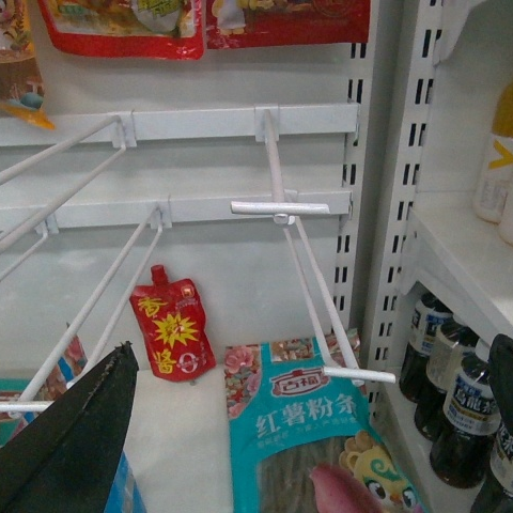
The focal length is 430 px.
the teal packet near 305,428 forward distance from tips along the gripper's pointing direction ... 25 centimeters
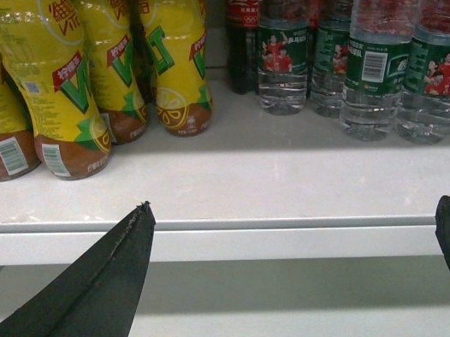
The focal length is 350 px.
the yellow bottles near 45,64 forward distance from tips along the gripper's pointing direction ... 20 centimeters
